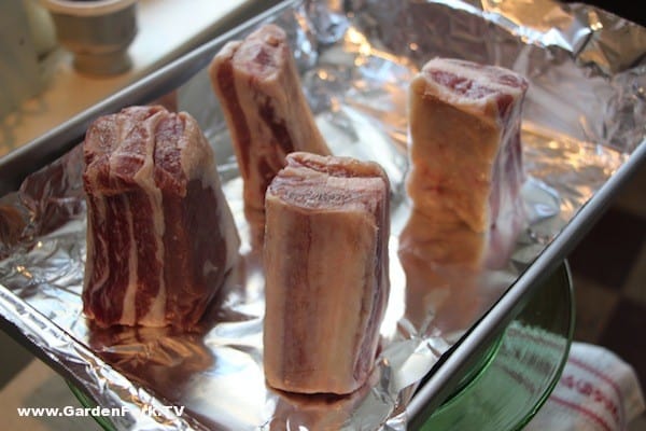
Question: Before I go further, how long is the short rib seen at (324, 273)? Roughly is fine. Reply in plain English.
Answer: around 10 cm

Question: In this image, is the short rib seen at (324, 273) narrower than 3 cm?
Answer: nope

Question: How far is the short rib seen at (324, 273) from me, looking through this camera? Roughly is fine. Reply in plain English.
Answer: Looks like 50 cm.

